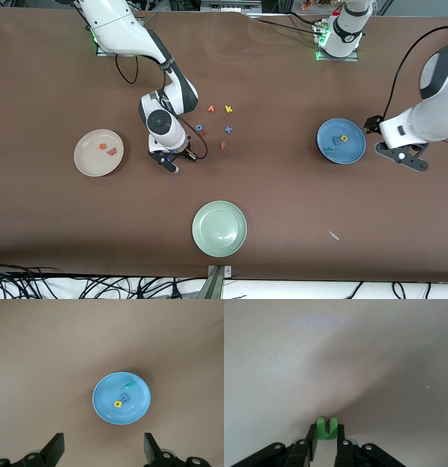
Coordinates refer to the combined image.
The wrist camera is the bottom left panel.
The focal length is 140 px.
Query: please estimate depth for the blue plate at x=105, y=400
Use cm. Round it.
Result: 48 centimetres
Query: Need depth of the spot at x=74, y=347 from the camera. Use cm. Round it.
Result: 43 centimetres
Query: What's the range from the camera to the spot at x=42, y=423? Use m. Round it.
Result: 0.52 metres
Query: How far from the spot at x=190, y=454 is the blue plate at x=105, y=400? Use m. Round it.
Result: 0.44 metres
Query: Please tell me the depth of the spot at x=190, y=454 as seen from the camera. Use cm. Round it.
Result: 57 centimetres
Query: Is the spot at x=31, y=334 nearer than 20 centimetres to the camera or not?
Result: Nope
